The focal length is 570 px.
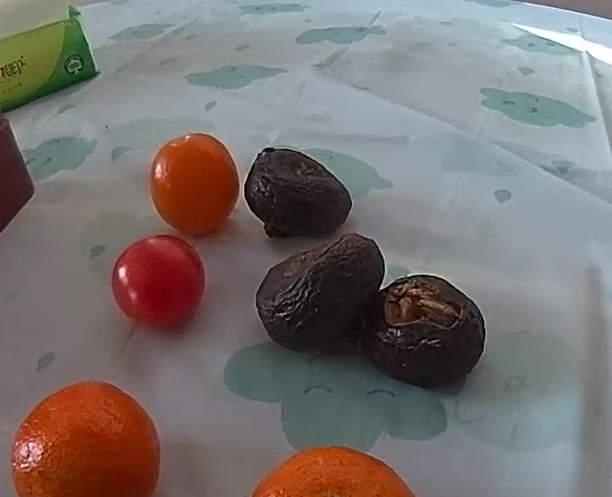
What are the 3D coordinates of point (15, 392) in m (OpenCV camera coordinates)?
(-0.100, 0.044, 0.171)

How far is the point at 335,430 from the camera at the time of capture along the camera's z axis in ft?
0.487

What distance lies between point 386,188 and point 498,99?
0.119 metres

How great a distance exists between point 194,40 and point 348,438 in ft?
1.284

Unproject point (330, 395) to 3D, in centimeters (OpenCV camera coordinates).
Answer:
(0.7, 4.2, 15.8)

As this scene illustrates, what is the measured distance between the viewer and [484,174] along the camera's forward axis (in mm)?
243

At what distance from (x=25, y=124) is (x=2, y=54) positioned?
70mm

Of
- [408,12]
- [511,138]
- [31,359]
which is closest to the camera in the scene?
[31,359]

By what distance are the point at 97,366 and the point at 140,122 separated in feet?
0.617

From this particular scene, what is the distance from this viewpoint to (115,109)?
0.347 meters

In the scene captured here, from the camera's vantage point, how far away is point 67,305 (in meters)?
0.201

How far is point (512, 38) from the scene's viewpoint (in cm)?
40.0

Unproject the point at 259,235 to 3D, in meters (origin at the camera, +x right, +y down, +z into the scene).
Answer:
(-0.018, -0.005, 0.220)

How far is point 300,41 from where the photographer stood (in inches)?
16.02

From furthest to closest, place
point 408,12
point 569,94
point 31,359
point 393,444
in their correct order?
point 408,12 > point 569,94 > point 31,359 > point 393,444

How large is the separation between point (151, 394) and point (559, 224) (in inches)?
6.50

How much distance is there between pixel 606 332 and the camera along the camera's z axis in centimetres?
16.6

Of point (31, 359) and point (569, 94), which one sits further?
point (569, 94)

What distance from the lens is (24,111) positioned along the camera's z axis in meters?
0.385

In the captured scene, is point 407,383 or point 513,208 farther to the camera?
point 513,208

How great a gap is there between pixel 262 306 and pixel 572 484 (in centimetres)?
10.0

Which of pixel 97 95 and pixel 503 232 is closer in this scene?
pixel 503 232

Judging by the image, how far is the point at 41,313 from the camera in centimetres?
20.0
